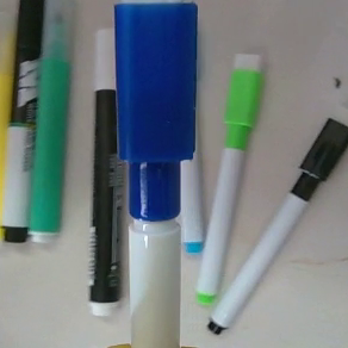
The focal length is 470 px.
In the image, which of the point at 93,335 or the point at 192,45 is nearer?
the point at 192,45

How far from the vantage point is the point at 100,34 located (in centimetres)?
24.0

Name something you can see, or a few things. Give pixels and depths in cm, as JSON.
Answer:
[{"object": "stubby blue plastic cap", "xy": [155, 77], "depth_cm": 7.0}]

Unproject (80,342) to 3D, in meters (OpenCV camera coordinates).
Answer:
(-0.051, 0.091, 0.245)

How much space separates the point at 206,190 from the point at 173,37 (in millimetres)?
158

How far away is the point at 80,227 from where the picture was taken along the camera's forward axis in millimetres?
250

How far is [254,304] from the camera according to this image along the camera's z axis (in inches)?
8.36

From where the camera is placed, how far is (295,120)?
212 mm

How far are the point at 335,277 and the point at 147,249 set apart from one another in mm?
146

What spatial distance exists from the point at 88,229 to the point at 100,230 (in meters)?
0.021

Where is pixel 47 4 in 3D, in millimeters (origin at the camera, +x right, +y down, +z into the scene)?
(-70, -93, 260)

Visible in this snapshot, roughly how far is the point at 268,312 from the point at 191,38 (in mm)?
166

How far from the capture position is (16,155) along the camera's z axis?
254 millimetres

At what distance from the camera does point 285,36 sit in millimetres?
217

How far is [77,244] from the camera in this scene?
0.820ft

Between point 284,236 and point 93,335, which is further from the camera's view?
point 93,335

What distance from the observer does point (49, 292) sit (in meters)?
0.255

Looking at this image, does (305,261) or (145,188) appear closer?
(145,188)
